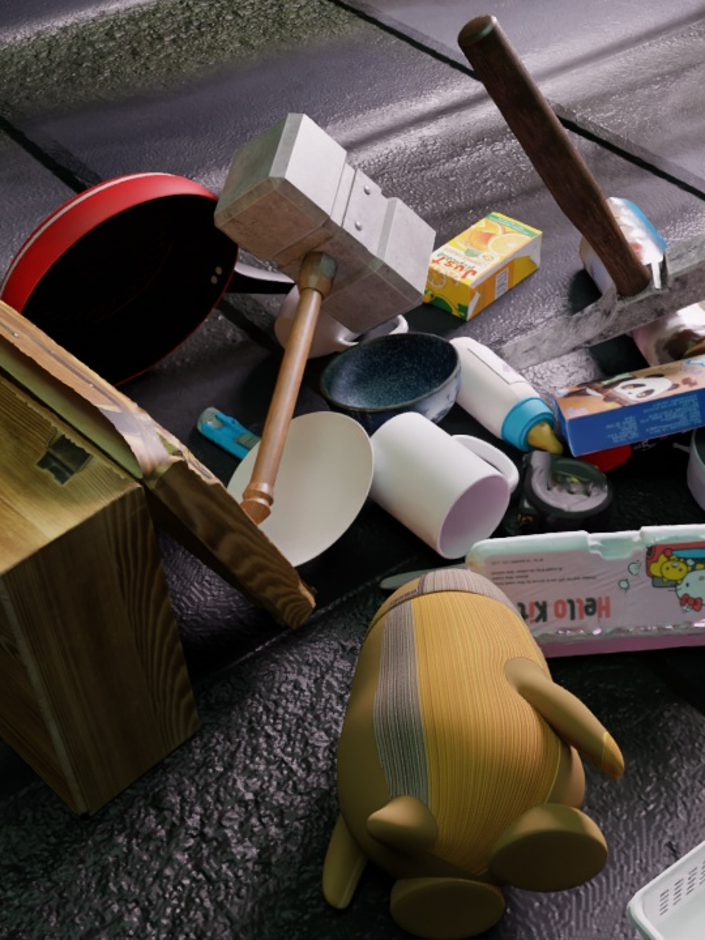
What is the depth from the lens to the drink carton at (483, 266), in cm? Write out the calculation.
Opposite edges: (426, 303), (531, 226)
Physical size across the view ≈ 12.3 cm
Size in the image = √((531 − 426)² + (303 − 226)²) = 130 px
Focal length ≈ 1200 px
Depth = focal length × physical size ÷ size in the image = 1200 × 12.3 ÷ 130 = 113.5 cm
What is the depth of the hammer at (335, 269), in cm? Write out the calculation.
Opposite edges: (434, 230), (242, 502)
Physical size across the view ≈ 24.6 cm
Size in the image = √((434 − 242)² + (502 − 230)²) = 333 px
Depth = focal length × physical size ÷ size in the image = 1200 × 24.6 ÷ 333 = 88.6 cm
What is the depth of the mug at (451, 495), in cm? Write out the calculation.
Opposite edges: (378, 428), (498, 526)
Physical size across the view ≈ 11.7 cm
Size in the image = √((498 − 378)² + (526 − 428)²) = 155 px
Depth = focal length × physical size ÷ size in the image = 1200 × 11.7 ÷ 155 = 90.6 cm
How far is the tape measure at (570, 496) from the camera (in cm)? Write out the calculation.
Opposite edges: (519, 492), (612, 492)
Physical size across the view ≈ 7.1 cm
Size in the image = 612 − 519 = 93 px
Depth = focal length × physical size ÷ size in the image = 1200 × 7.1 ÷ 93 = 91.6 cm
